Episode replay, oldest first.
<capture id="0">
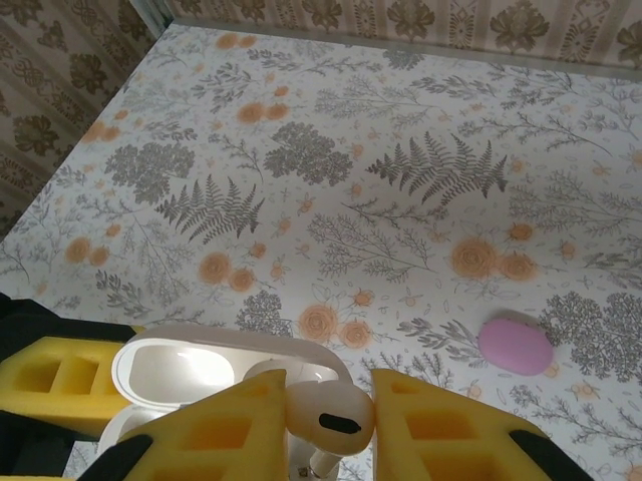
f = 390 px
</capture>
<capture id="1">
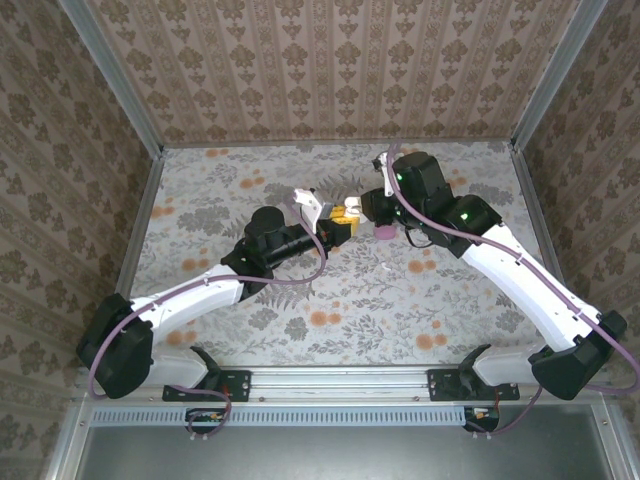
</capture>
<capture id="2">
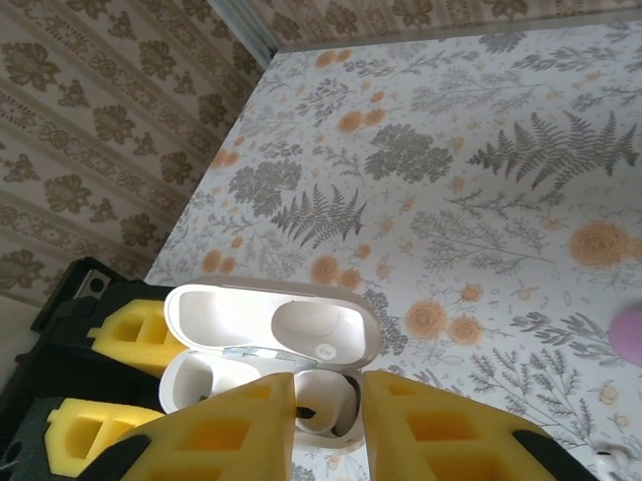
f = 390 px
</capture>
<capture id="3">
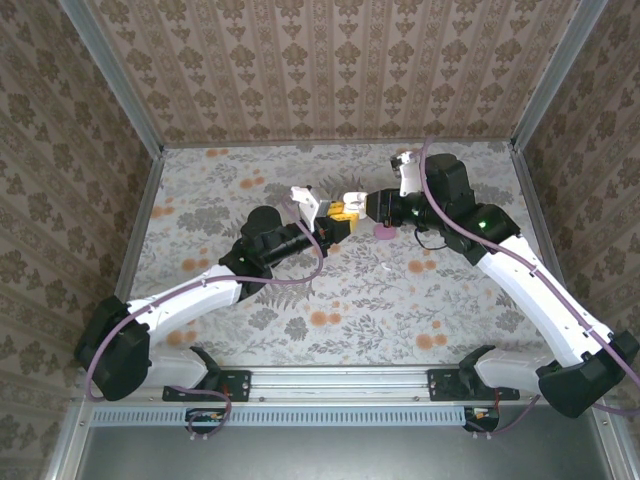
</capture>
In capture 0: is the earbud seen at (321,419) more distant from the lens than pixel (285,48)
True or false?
false
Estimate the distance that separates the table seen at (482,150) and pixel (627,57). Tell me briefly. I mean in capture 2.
approx 17.0 cm
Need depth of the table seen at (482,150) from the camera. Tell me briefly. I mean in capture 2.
Estimated at 45.6 cm.
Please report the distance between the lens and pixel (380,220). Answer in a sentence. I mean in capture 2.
Pixel (380,220) sits about 48.8 cm away.
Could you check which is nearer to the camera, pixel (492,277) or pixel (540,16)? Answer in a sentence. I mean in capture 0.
It's pixel (492,277).
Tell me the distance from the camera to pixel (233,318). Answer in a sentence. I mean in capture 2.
The depth is 10.8 cm.
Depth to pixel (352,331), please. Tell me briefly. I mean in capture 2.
Approximately 10.0 cm.
